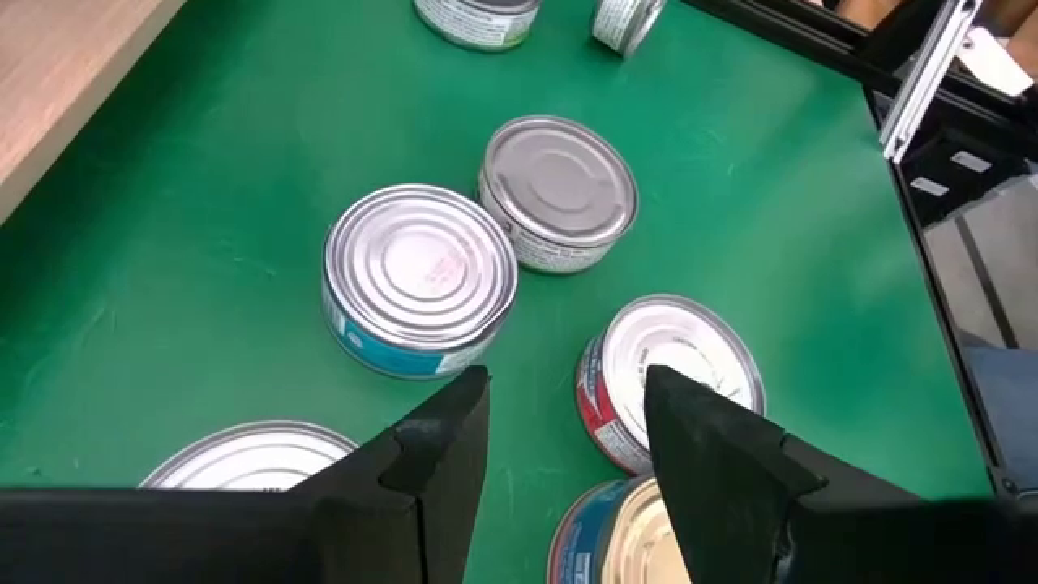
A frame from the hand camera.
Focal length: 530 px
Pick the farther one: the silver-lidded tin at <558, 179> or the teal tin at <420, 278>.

silver-lidded tin

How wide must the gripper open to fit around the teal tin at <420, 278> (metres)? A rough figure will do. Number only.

0.08

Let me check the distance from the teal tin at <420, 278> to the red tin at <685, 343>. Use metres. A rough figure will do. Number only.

0.13

